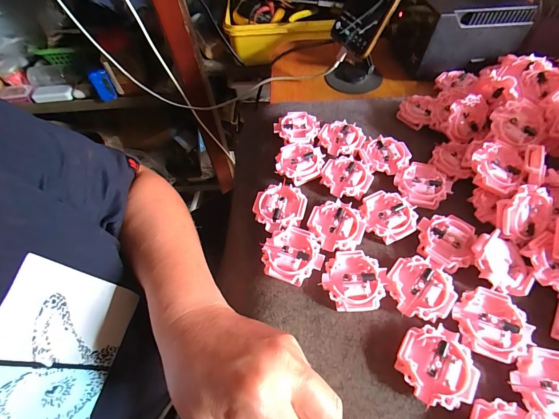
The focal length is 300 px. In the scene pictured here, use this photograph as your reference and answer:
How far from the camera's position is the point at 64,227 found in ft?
0.735

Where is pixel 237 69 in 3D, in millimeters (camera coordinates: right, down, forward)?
(-85, -285, 607)

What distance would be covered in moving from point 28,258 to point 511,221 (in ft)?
1.221

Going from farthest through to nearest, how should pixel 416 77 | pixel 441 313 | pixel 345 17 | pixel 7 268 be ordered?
pixel 416 77
pixel 345 17
pixel 441 313
pixel 7 268

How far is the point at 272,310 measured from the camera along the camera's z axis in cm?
25.8

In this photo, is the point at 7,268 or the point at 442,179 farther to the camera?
the point at 442,179

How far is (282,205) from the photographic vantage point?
30.2cm

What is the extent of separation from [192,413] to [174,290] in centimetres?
8.4

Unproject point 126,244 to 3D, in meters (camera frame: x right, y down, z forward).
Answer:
(-0.145, 0.033, 0.282)

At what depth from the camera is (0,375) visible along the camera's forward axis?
17.9 centimetres

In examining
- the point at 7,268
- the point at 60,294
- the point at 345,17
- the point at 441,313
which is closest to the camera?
the point at 7,268

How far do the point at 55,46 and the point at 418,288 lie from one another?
0.909 meters

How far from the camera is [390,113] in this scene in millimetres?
396

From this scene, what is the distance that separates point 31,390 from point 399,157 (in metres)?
0.369

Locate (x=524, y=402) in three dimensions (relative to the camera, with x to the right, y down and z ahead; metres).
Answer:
(0.170, 0.134, 0.206)

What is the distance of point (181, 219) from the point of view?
29.8cm

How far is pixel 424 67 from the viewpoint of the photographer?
1.350 feet

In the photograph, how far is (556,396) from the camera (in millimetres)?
204

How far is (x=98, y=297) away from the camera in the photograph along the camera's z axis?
0.245 m

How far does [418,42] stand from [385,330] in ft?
1.331

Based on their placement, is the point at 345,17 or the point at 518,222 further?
the point at 345,17

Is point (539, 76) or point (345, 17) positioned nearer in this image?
point (539, 76)

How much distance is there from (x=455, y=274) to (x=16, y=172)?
34.4 cm
